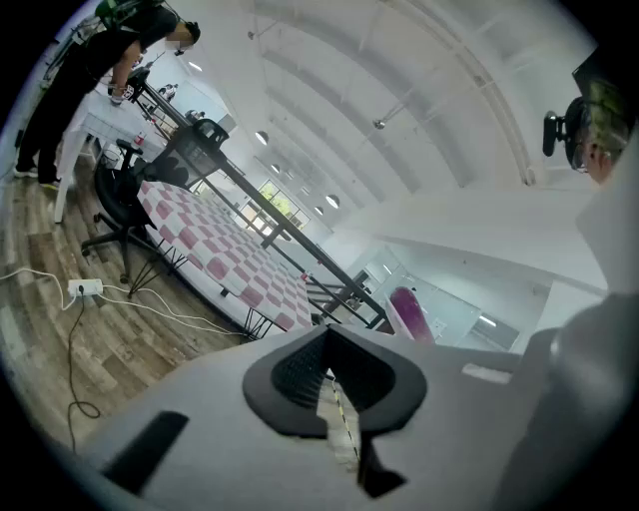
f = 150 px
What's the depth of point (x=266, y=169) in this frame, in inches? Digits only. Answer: 223.3
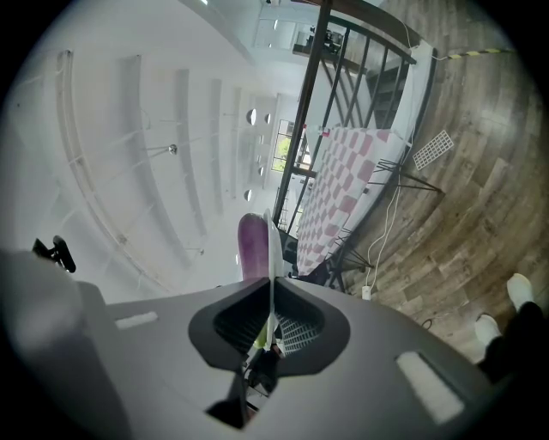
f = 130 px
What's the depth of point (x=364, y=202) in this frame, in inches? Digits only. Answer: 52.5
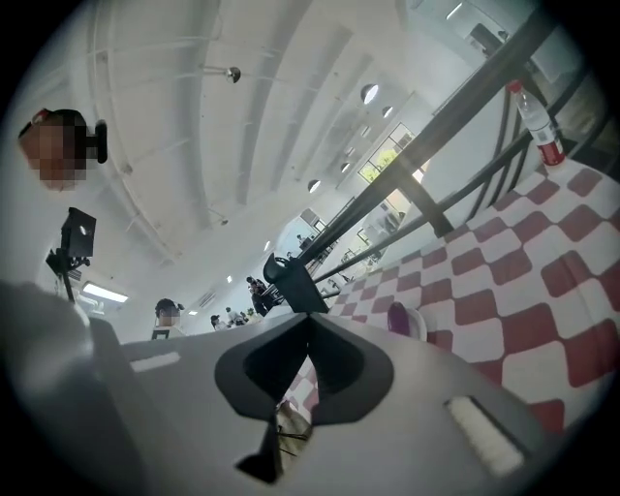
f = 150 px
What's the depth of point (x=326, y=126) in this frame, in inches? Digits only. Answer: 148.2
